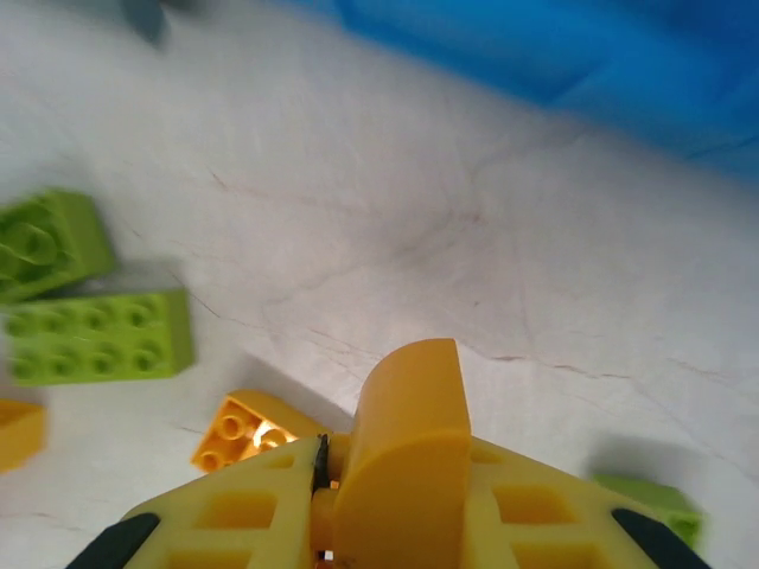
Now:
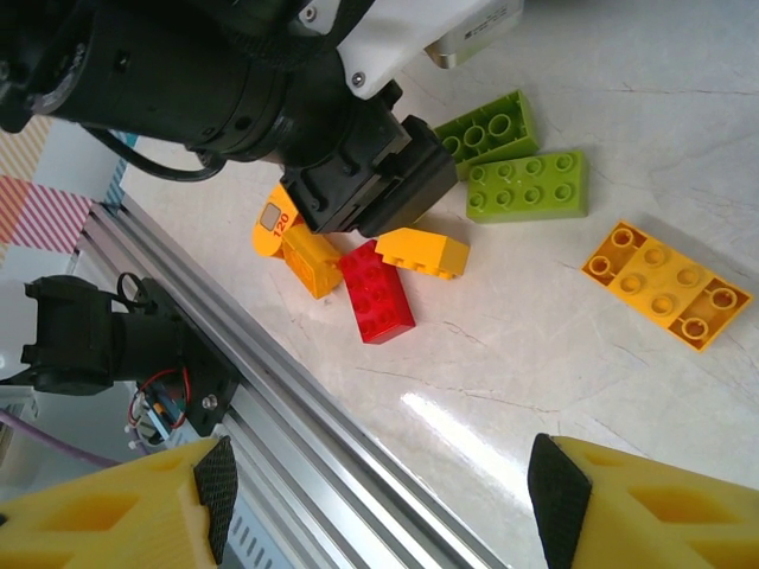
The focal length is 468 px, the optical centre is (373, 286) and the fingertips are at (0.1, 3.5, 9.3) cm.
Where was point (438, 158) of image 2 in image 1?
out of view
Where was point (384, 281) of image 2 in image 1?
out of view
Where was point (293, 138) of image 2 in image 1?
out of view
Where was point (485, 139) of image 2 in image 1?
[16, 265]
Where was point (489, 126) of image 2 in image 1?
[17, 243]
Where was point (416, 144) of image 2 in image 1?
out of view
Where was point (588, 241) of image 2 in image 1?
[204, 398]
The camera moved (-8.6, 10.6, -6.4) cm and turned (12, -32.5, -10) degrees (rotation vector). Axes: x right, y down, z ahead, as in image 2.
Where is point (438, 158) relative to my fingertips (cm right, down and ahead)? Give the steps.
In image 1: out of view, so can't triangulate
Depth by eye ≈ 21.3 cm
Right of the camera = (x - centre x) * depth / focal length = (438 - 373) * 21.3 / 468 = 3.0 cm
Down from the camera = (y - centre y) * depth / focal length = (158 - 286) * 21.3 / 468 = -5.8 cm
Offset = (right, down, depth) - fingertips = (3.0, -5.8, 21.3) - (0.1, 3.5, 9.3) = (2.9, -9.3, 12.0) cm
Is that point where the fingertips would close? no
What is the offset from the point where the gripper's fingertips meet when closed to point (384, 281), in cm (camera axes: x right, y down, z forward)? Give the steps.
In image 1: out of view, so can't triangulate
Depth by eye ≈ 30.4 cm
Right of the camera = (x - centre x) * depth / focal length = (384 - 373) * 30.4 / 468 = 0.7 cm
Down from the camera = (y - centre y) * depth / focal length = (281 - 286) * 30.4 / 468 = -0.3 cm
Offset = (right, down, depth) - fingertips = (0.7, -0.3, 30.4) - (0.1, 3.5, 9.3) = (0.6, -3.8, 21.1) cm
Is that point where the fingertips would close? no
